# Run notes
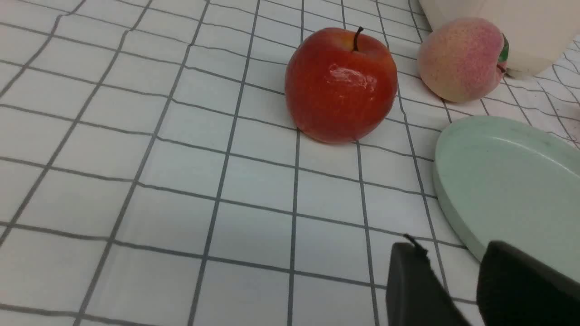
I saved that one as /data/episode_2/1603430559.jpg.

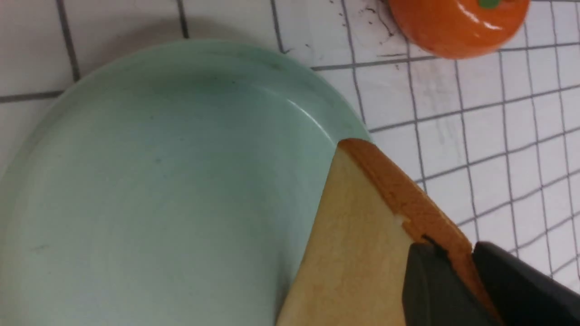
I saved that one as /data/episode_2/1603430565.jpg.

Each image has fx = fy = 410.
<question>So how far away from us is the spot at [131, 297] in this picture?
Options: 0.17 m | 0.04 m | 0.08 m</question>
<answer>0.17 m</answer>
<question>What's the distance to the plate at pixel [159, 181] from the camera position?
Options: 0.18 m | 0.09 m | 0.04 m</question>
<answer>0.18 m</answer>
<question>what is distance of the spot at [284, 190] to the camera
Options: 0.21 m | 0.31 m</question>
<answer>0.21 m</answer>
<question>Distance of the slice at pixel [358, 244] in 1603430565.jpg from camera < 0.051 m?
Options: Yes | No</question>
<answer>No</answer>
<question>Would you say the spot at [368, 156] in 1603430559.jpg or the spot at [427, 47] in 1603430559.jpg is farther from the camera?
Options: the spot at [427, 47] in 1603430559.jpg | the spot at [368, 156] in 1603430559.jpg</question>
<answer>the spot at [427, 47] in 1603430559.jpg</answer>
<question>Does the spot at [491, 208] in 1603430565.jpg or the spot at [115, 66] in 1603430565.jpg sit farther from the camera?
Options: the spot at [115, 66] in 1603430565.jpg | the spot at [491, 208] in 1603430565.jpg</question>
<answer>the spot at [491, 208] in 1603430565.jpg</answer>
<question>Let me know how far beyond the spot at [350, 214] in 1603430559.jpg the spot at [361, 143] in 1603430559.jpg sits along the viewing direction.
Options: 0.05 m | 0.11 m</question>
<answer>0.05 m</answer>
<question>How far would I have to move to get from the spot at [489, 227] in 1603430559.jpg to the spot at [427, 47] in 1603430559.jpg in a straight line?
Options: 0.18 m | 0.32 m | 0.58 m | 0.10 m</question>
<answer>0.18 m</answer>
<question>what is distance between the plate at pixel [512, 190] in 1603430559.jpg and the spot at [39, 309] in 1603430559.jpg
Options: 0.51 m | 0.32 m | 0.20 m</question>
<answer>0.32 m</answer>
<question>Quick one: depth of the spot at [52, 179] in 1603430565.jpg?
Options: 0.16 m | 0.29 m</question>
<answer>0.16 m</answer>
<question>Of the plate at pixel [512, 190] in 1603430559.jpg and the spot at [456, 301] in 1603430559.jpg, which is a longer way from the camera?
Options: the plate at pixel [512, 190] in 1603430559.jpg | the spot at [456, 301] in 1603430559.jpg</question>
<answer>the plate at pixel [512, 190] in 1603430559.jpg</answer>
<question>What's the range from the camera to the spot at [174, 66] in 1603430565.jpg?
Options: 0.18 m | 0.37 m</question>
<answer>0.18 m</answer>
